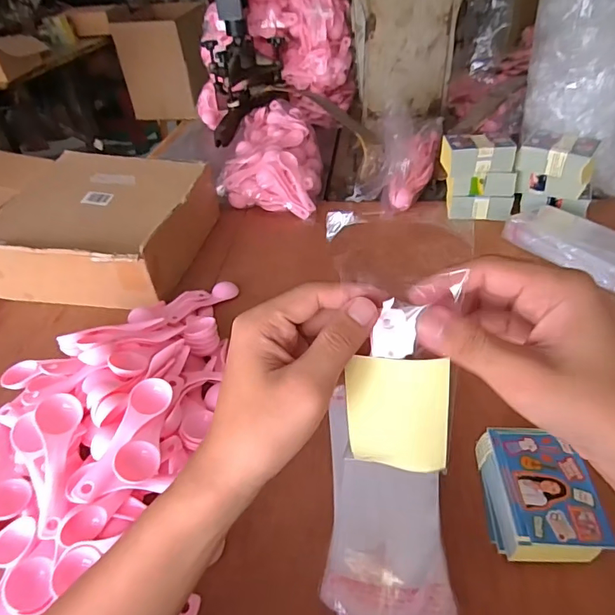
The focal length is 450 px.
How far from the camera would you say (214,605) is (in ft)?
1.119

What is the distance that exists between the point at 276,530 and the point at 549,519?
0.211 m

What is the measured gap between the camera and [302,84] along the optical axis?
3.581ft

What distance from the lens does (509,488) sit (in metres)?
0.353

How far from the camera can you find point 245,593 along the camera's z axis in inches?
13.64

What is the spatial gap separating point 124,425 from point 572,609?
367mm

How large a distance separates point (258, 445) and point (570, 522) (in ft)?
0.848

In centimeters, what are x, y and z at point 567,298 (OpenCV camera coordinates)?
(12.0, -0.4, 20.8)

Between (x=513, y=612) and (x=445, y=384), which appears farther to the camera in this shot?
(x=513, y=612)

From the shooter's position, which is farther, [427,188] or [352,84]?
[352,84]

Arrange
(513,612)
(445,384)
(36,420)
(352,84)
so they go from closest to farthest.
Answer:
(445,384) < (513,612) < (36,420) < (352,84)

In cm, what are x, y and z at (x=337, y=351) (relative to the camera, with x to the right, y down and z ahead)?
(1.5, 2.2, 22.6)

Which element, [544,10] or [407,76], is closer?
[544,10]

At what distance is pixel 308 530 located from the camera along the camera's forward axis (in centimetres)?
37.5

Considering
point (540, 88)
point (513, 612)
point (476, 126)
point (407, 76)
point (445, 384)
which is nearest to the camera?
point (445, 384)

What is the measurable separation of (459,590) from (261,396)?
0.792 ft

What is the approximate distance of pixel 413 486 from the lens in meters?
0.374

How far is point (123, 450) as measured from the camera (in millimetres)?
371

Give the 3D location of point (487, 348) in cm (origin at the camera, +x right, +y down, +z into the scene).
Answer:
(8.4, 1.9, 21.2)

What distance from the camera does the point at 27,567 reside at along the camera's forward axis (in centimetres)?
34.4

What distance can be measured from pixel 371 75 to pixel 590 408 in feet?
3.008

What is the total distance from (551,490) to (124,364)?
0.381m

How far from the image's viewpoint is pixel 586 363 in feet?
0.649
